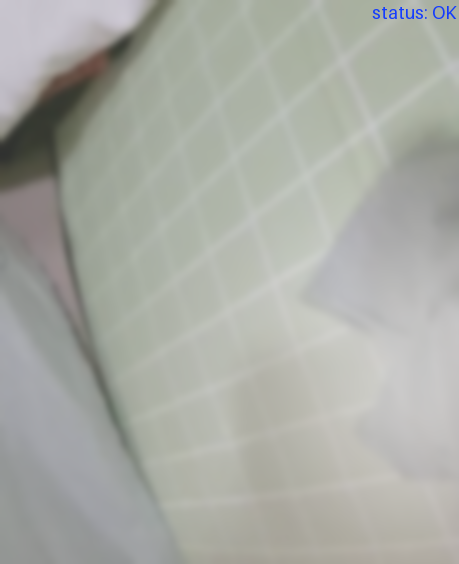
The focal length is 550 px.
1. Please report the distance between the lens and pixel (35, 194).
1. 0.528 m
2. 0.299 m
1
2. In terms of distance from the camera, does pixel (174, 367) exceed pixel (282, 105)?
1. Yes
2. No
1
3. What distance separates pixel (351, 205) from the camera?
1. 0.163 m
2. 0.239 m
2
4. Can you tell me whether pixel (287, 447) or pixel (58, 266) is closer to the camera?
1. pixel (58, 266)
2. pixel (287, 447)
2
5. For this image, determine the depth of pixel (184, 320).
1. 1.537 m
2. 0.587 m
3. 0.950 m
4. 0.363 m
4
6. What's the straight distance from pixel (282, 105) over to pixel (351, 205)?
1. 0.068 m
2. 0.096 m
1
